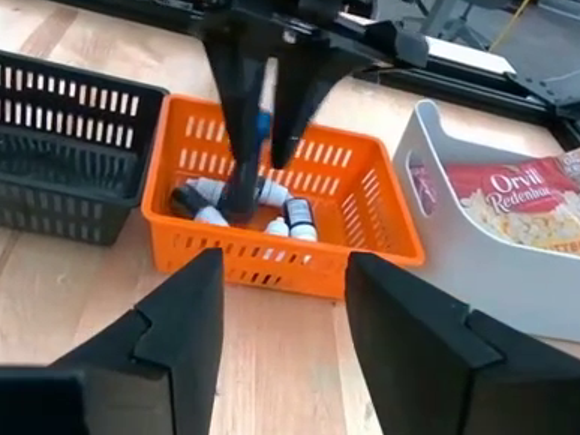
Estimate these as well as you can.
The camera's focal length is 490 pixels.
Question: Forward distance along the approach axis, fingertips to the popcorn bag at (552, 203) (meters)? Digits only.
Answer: 0.20

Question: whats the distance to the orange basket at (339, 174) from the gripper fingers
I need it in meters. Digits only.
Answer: 0.25

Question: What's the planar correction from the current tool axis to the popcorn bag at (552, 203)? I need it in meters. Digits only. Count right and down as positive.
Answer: +0.20, +0.07

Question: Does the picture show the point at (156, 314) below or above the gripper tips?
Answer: below

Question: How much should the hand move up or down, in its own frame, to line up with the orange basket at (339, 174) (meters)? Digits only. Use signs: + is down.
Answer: +0.06

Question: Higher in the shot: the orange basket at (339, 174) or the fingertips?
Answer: the orange basket at (339, 174)

